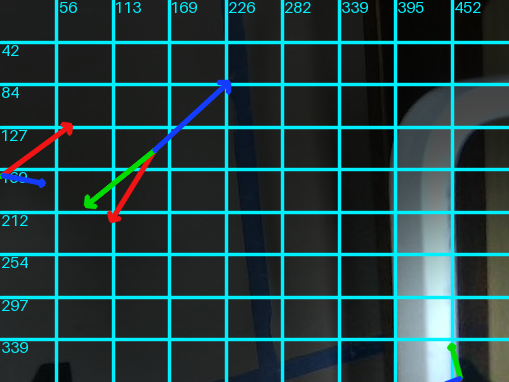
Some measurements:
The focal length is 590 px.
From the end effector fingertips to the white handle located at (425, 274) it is 55 mm.
